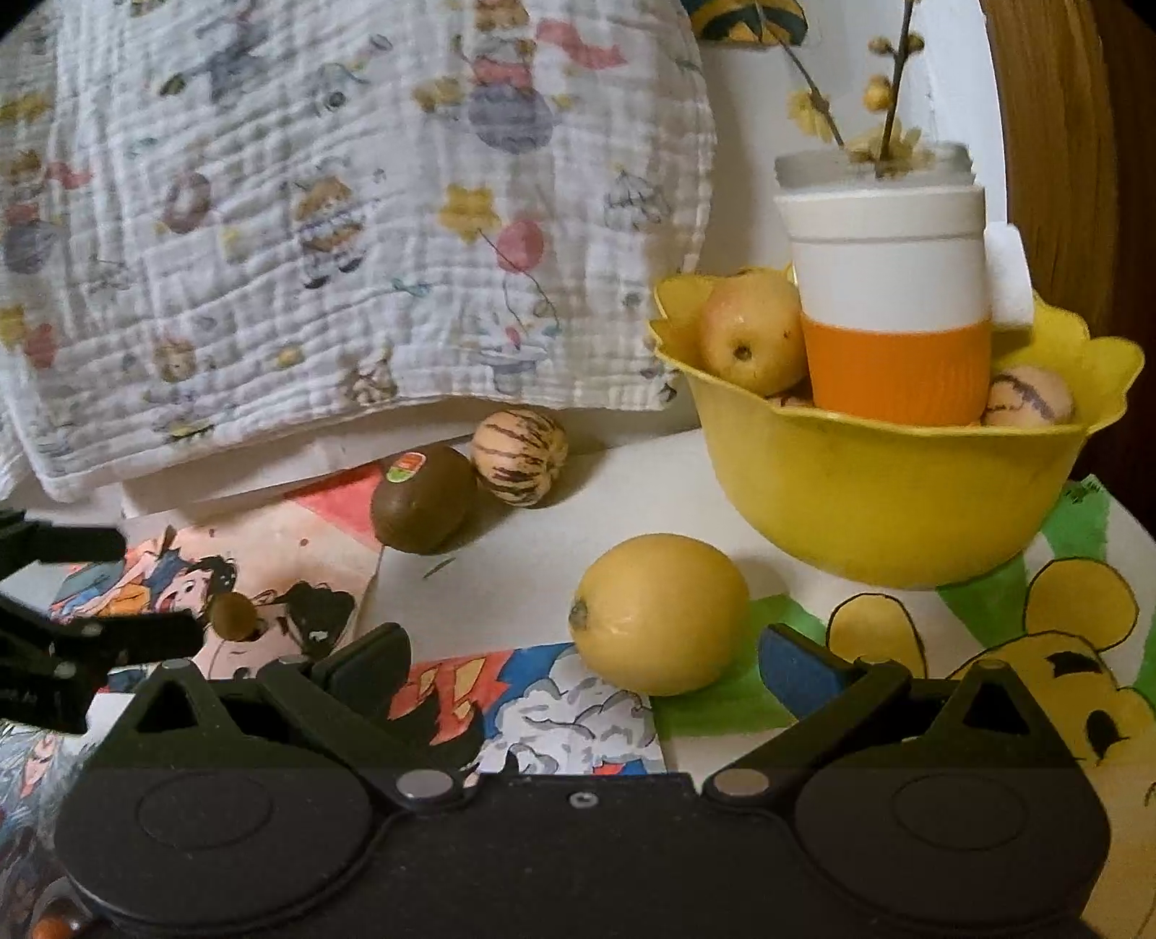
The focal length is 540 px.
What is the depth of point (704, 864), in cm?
4.3
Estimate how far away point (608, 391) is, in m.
0.29
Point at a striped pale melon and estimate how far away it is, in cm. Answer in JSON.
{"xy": [519, 466], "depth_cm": 27.5}
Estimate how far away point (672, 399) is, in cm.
29.9
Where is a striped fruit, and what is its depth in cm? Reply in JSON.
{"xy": [1030, 398], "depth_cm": 15.2}
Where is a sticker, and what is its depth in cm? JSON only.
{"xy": [406, 466], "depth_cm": 26.6}
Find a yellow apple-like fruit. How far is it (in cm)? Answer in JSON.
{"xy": [752, 333], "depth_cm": 20.8}
